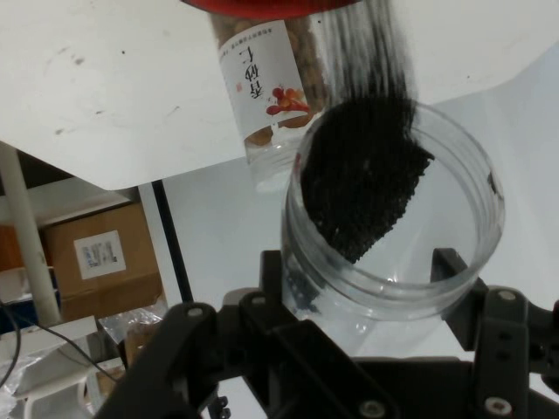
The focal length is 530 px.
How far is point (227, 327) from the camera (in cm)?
14.2
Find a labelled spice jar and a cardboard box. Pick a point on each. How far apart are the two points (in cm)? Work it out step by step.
Labelled spice jar: at (265, 96), depth ≈ 30.7 cm
Cardboard box: at (96, 253), depth ≈ 128.3 cm
Offset across the image ≈ 46.8 cm
Depth offset = 128.3 - 30.7 = 97.6 cm
Total distance = √(offset across the image² + depth offset²) = √(46.8² + 97.6²) = 108.2 cm
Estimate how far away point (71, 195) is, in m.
1.14
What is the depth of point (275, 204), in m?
1.05
